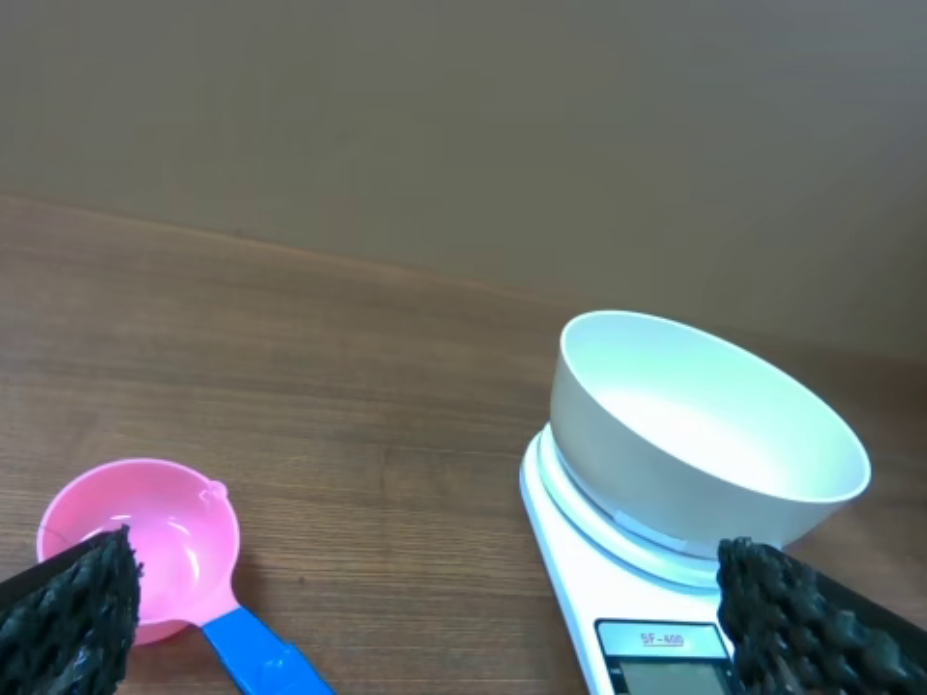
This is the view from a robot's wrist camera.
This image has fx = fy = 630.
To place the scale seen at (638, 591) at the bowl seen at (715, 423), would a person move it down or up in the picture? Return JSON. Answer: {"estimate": "up"}
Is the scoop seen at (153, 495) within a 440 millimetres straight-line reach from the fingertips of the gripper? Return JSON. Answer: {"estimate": true}
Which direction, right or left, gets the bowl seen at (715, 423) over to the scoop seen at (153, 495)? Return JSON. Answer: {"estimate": "left"}
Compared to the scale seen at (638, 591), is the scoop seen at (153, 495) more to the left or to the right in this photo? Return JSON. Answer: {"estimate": "left"}
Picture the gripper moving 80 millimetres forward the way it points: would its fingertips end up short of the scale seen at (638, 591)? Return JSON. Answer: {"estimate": true}
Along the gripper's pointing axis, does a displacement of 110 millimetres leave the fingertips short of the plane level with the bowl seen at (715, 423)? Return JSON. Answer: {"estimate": true}
